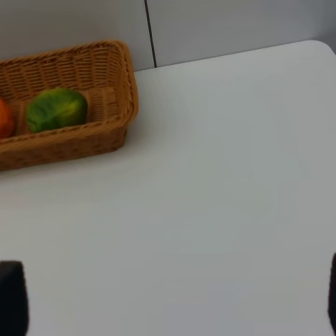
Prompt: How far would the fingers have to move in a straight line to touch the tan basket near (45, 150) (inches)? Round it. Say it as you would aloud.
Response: seventeen inches

